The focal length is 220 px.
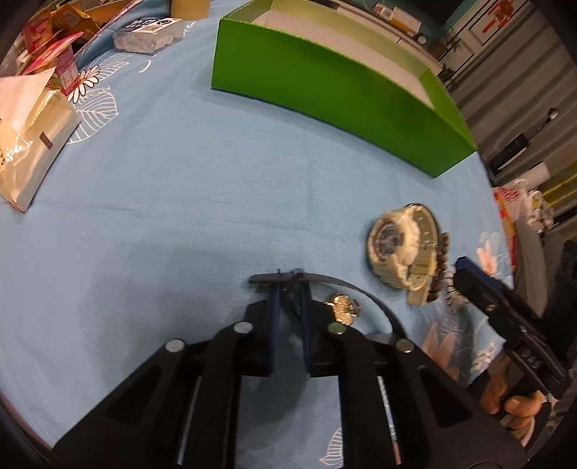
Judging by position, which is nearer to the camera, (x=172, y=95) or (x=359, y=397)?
(x=359, y=397)

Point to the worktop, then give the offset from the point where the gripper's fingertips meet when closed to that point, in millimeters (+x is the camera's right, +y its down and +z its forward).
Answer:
(180,188), offset (-70, -61, -1)

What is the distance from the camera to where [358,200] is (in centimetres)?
17.3

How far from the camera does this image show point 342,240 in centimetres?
15.5

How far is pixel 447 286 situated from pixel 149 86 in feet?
1.155

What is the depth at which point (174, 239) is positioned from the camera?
0.119 m

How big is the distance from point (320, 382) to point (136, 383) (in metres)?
0.112

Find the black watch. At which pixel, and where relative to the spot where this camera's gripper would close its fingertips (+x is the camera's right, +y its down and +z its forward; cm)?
(330, 279), offset (2.6, -0.4, 0.1)

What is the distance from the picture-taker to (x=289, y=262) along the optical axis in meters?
0.138

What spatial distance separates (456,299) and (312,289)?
0.178m

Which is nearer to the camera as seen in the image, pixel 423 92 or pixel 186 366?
pixel 186 366

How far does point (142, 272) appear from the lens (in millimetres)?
107

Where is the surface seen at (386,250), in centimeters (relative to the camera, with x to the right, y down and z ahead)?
(6.7, 1.5, 14.2)

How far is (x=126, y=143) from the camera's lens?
0.407 feet

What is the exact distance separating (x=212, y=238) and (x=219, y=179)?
1.62 inches

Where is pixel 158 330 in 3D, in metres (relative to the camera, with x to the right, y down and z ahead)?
(-0.073, 0.057, 0.099)

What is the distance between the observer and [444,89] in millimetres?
210

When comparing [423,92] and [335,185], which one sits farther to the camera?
[423,92]

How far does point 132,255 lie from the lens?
107mm
